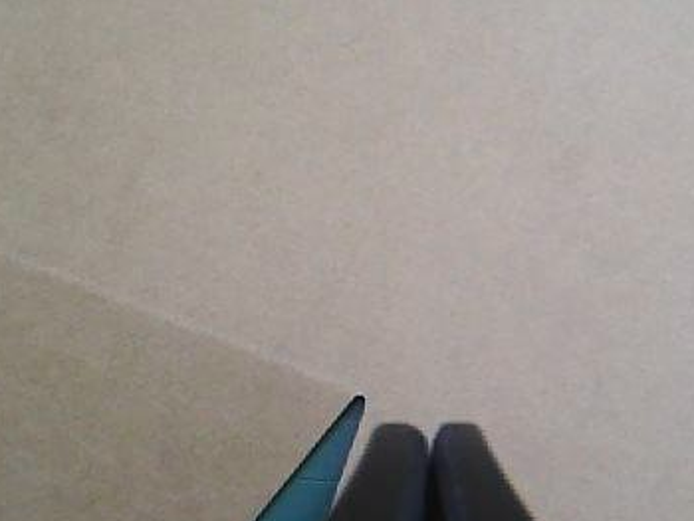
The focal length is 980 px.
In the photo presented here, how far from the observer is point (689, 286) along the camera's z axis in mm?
259

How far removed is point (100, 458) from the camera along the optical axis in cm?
25.3

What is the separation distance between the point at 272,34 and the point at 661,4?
0.366ft

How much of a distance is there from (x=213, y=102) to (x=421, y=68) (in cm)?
5.9

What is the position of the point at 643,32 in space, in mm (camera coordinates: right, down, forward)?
(85, -65, 274)

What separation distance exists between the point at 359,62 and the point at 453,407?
99 mm

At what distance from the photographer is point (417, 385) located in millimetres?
255

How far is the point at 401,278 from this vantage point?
10.29 inches

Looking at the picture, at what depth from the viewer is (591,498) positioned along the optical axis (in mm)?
248

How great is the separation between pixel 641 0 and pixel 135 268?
0.160 metres

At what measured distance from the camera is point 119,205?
267mm

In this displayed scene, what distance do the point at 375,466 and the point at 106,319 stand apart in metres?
0.169

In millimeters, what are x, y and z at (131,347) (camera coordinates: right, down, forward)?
(-55, 22, 259)

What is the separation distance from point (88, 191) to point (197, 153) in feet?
0.099

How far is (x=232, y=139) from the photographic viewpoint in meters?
0.271

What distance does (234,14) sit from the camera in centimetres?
27.8

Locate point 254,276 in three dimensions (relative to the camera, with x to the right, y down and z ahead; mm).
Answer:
(-24, 4, 262)

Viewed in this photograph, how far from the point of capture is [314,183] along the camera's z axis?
0.878 feet
